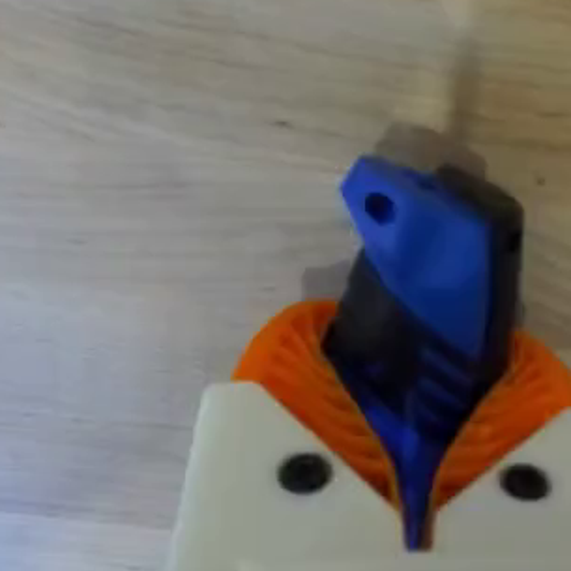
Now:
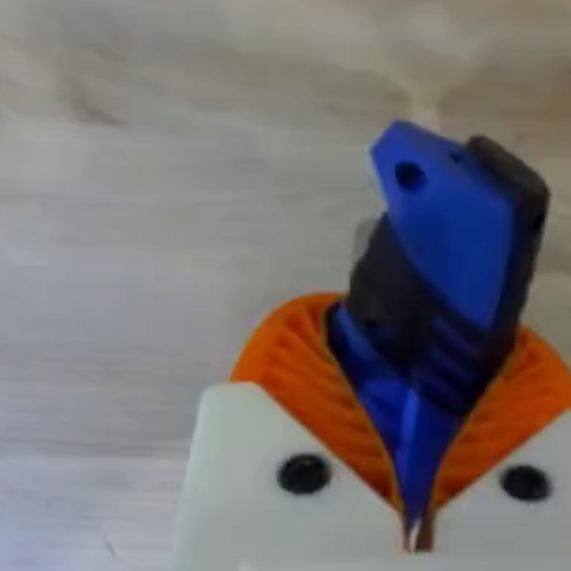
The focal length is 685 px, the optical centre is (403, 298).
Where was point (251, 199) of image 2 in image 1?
[176, 233]
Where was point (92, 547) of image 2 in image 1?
out of view
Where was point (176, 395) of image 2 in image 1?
[89, 455]
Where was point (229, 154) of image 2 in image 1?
[145, 173]
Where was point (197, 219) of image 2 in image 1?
[106, 254]
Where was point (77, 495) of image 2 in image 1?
out of view
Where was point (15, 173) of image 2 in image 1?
out of view
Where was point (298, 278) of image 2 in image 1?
[238, 333]
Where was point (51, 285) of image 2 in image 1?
out of view
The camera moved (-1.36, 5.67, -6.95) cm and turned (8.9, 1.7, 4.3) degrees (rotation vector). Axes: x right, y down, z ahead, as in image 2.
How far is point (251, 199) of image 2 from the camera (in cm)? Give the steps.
Same point in image 1: (176, 233)
Lens distortion: small
Corrected for the turn = (176, 233) rotated by (-8.9, -1.7, -4.3) degrees = (153, 358)
Parallax in y = 358 - 199 = 159 px
Pixels from centre = 358 - 298 = 60 px
Depth = (focal length × move down - pixels from centre × move ahead) / parallax = (685 × 5.67 - 60 × (-6.95)) / 159 = (3883.95 - (-417)) / 159 = 4300.95 / 159 = 27.0 cm
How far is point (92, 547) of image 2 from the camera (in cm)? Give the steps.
Same point in image 1: out of view, so can't triangulate
Estimated depth ≈ 30.6 cm
